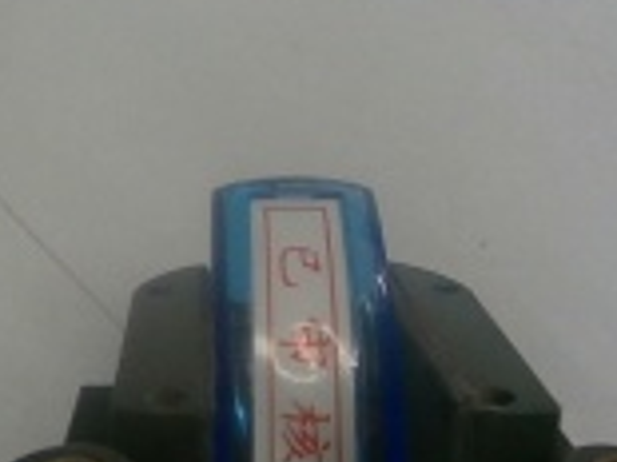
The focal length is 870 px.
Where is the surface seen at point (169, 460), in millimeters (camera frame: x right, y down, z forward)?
(-12, 20, 74)

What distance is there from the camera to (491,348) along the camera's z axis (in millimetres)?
86

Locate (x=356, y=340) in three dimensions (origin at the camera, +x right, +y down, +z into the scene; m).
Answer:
(0.005, 0.012, 0.092)

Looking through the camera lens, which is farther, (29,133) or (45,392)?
(29,133)

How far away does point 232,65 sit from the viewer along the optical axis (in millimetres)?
176

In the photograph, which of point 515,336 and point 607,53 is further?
point 607,53

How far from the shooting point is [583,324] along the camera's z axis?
0.160 meters

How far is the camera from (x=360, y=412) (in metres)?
0.089

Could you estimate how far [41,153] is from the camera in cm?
16.1

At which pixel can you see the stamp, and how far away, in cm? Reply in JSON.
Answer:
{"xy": [304, 396], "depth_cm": 8.9}

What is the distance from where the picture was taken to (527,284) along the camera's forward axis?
0.162 meters

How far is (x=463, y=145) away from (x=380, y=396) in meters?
0.094

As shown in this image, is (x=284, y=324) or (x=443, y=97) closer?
(x=284, y=324)

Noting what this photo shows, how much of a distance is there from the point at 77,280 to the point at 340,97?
0.210ft

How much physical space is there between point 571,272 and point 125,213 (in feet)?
0.272

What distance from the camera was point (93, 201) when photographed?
0.520ft

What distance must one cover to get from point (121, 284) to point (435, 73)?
78mm

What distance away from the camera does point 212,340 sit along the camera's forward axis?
8.8 cm
